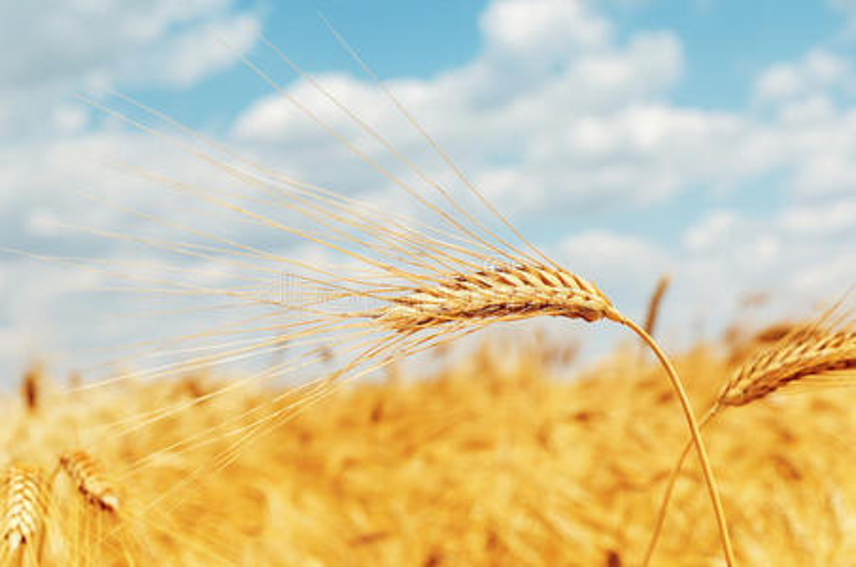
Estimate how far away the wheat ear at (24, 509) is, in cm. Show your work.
Endpoints: (21, 465), (21, 564)
Physical span ≈ 3.4 cm
Span in pixels = 564 − 465 = 99 px
Focal length ≈ 1860 px
Distance = focal length × physical span ÷ span in pixels = 1860 × 3.4 ÷ 99 = 63.9 cm
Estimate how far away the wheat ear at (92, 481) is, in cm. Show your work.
Endpoints: (68, 452), (116, 512)
Physical span ≈ 2.8 cm
Span in pixels = √((116 − 68)² + (512 − 452)²) = 77 px
Distance = focal length × physical span ÷ span in pixels = 1860 × 2.8 ÷ 77 = 67.6 cm
